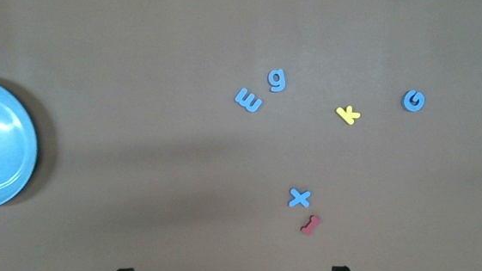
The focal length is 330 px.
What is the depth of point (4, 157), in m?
0.50
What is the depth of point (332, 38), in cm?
49.9
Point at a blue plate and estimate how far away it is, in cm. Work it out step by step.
Position in the image: (7, 130)
Edge pixels: (8, 91), (8, 200)
Apparent size = 200 - 91 = 109 px
Actual size ≈ 16.0 cm
Depth = focal length · actual size / apparent size = 330 · 16.0 / 109 = 48.4 cm
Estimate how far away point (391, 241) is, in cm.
53.8
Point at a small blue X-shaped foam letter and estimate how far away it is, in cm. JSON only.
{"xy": [299, 197], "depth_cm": 52.1}
